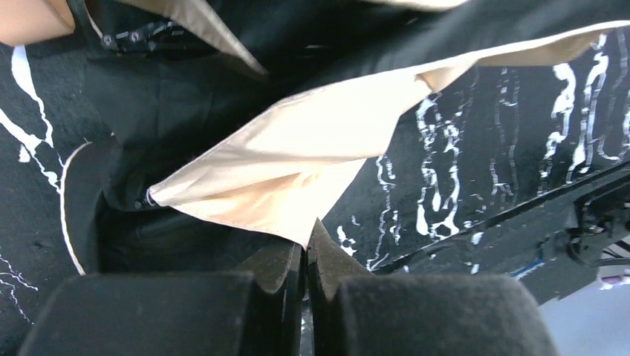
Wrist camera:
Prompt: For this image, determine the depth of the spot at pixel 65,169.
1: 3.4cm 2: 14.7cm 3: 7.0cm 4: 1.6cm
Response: 2: 14.7cm

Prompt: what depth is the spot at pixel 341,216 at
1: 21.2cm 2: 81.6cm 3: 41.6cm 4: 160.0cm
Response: 1: 21.2cm

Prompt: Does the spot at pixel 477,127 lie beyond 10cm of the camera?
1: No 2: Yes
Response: 2: Yes

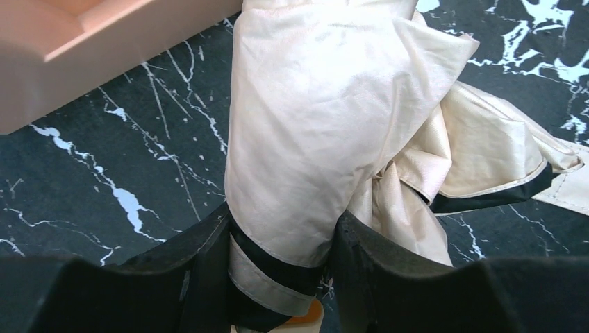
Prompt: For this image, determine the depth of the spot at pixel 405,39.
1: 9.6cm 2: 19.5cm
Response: 1: 9.6cm

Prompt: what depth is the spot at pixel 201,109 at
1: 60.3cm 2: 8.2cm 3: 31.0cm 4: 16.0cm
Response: 4: 16.0cm

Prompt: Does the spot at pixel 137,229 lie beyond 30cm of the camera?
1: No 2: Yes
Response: 1: No

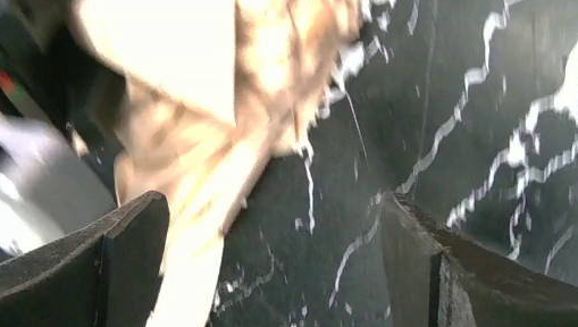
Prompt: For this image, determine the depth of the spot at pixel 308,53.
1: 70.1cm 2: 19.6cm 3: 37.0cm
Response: 2: 19.6cm

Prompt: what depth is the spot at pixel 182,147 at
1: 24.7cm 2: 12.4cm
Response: 1: 24.7cm

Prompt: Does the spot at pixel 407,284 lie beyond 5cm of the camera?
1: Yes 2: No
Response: 1: Yes

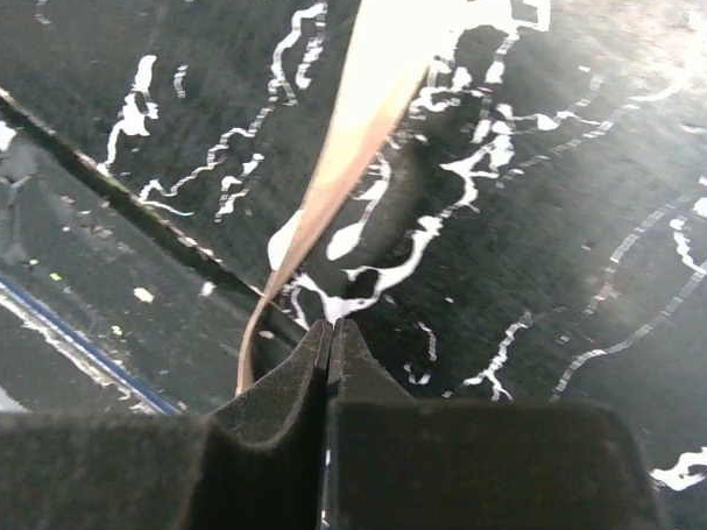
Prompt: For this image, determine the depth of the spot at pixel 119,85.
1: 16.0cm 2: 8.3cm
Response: 1: 16.0cm

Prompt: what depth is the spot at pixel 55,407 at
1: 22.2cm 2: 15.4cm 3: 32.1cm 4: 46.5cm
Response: 1: 22.2cm

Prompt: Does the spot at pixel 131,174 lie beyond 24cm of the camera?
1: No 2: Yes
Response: 1: No

